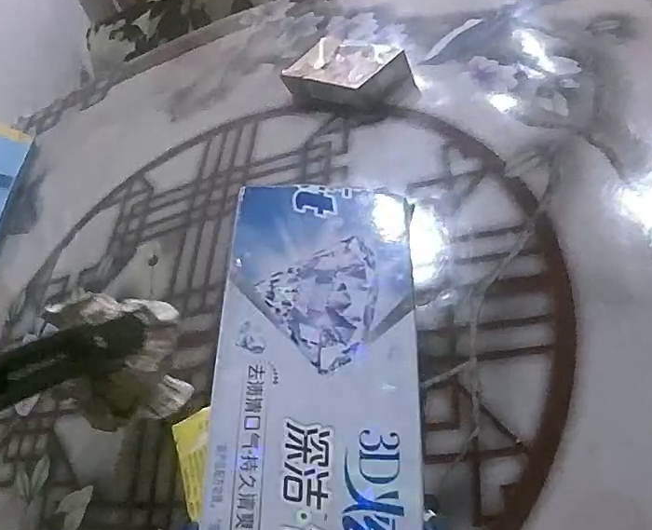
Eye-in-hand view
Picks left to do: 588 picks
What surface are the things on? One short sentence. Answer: They are on a shiny, pale surface printed with flowers and a brown circular lattice pattern.
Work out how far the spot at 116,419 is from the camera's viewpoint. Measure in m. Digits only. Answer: 0.270
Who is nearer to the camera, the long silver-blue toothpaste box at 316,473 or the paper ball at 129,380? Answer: long silver-blue toothpaste box
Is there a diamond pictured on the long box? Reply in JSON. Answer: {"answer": "yes"}
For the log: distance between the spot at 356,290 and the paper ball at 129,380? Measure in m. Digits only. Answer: 0.172
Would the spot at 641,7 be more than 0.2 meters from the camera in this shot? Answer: Yep.
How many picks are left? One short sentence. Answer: There are 588 picks left to do.
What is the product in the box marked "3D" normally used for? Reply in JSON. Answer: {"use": "cleaning teeth"}
